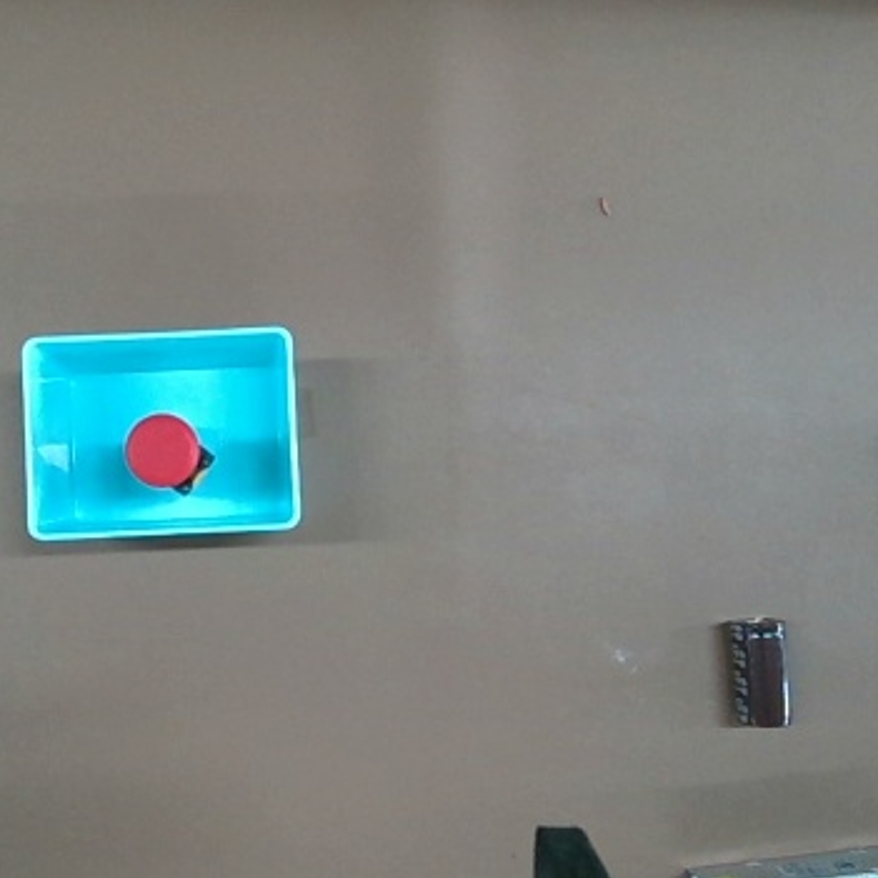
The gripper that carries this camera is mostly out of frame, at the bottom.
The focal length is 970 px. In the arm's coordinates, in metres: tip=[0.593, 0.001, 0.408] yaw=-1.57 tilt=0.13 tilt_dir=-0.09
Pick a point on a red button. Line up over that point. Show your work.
Red button: pixel (161, 451)
Spot straight below the gripper: (292, 619)
Offset right in the picture ≈ -0.066 m
Offset up in the picture ≈ 0.096 m
Picture right, in the arm's axes = (cos(yaw), sin(yaw)) = (cos(-1.57), sin(-1.57)) = (0.001, -1.000)
Picture up, in the arm's axes = (-sin(yaw), cos(yaw)) = (1.000, 0.001)
Move = offset right × picture right + offset up × picture up = -0.066 × (0.001, -1.000) + 0.096 × (1.000, 0.001) = (0.096, 0.066) m
Goal = tip + move = (0.593, 0.001) + (0.096, 0.066) = (0.689, 0.067) m
Distance to move = √(0.096² + 0.066²) = 0.116 m
Lined up before moving (within 0.02 m)? 0.116 ≥ 0.02, so no
